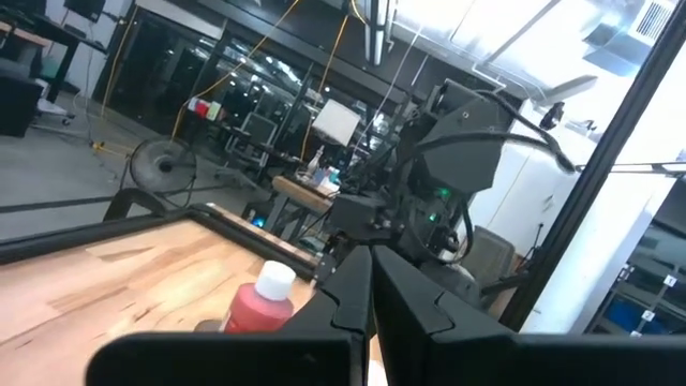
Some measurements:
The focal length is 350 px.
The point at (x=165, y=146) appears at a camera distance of 10 feet.
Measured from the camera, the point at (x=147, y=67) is 13 feet away.
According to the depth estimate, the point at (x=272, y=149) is 12 feet from the camera.
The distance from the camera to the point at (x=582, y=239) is 11 feet.
